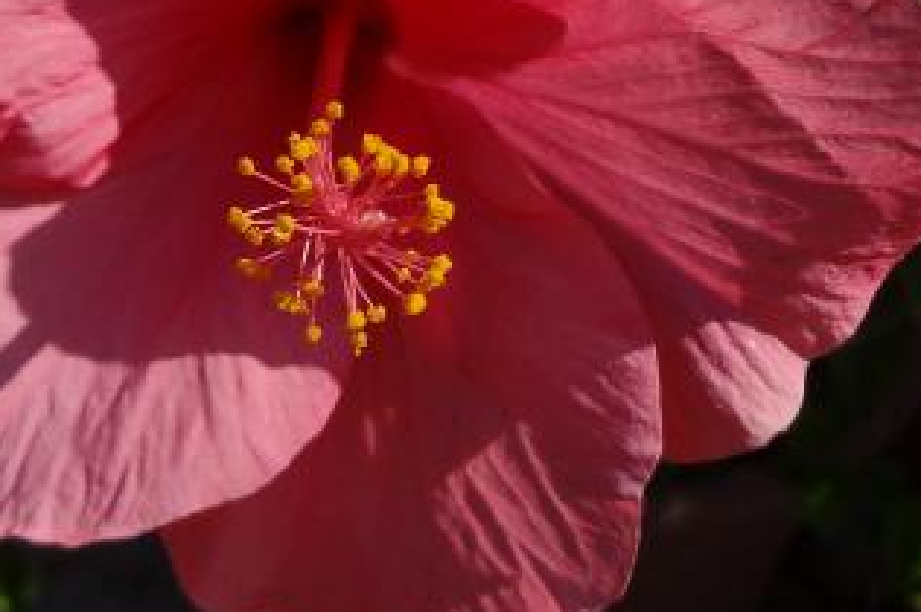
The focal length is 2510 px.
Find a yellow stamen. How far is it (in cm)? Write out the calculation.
Position in the image: (345, 228)
Edge pixels: (278, 155), (421, 316)
Apparent size = sqrt((421 - 278)^2 + (316 - 155)^2) = 215 px
Physical size: about 2.3 cm
Depth = focal length * physical size / apparent size = 2510 * 2.3 / 215 = 26.9 cm
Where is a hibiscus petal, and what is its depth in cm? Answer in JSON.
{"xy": [709, 88], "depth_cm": 24.6}
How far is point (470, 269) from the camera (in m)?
0.27
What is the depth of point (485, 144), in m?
0.27
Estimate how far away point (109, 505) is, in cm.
25.7
